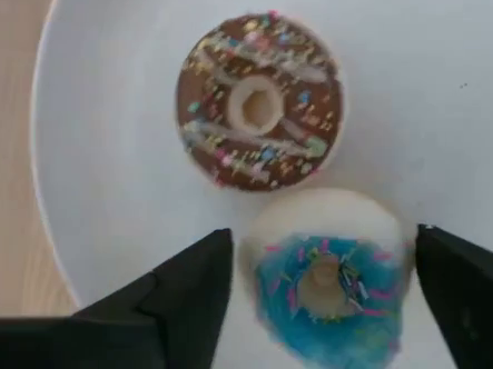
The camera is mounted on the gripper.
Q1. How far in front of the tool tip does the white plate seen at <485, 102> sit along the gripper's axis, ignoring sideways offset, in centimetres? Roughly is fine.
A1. 1 cm

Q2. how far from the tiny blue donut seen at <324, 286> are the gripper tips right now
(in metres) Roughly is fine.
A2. 0.02 m

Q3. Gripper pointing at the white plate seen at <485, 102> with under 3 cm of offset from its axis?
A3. No

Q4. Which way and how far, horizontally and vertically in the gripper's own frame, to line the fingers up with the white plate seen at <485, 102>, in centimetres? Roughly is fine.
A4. 5 cm to the right; 4 cm up

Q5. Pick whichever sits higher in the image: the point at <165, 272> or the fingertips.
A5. The fingertips

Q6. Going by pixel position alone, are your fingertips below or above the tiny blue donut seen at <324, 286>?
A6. Above

